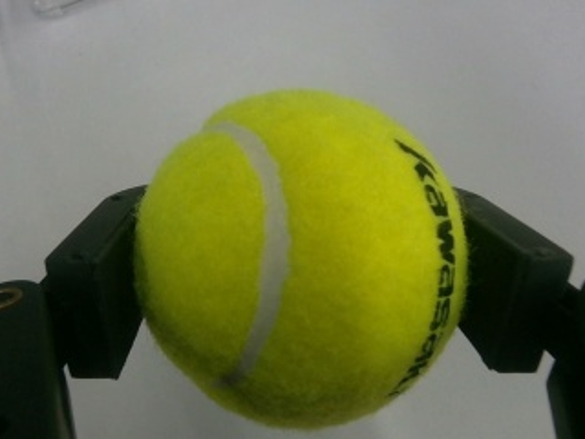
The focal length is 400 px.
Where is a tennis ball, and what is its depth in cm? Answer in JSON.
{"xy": [300, 260], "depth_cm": 6.4}
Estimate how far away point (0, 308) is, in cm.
6.7
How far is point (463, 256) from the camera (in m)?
0.075
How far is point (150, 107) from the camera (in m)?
0.210
